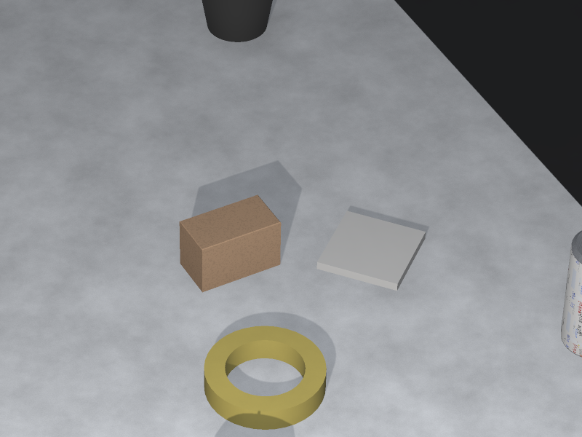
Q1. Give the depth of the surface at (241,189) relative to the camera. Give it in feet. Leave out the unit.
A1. 8.5

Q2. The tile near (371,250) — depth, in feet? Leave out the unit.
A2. 8.2

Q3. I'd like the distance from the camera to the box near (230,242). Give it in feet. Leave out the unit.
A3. 8.0

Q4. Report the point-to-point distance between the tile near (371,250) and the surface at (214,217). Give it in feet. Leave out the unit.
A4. 0.5

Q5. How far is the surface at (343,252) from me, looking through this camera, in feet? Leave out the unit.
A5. 8.2

